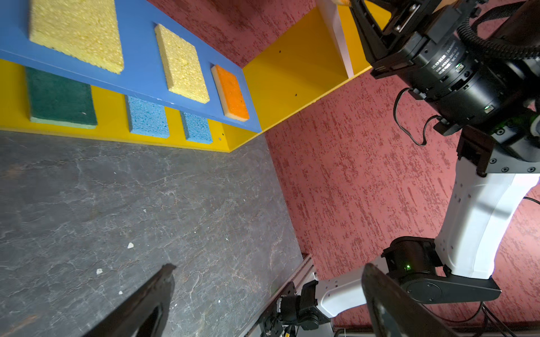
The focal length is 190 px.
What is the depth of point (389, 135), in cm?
69.2
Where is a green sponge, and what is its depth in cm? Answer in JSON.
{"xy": [60, 97], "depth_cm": 28.5}
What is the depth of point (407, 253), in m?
0.351
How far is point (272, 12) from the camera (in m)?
0.572
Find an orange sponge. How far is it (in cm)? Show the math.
Location: (233, 103)
Endpoints: (221, 66), (238, 120)
Apparent span = sqrt((238 - 221)^2 + (120 - 66)^2) = 57 px
Physical span ≈ 12.5 cm
Depth = focal length * physical span / apparent span = 190 * 12.5 / 57 = 41.7 cm
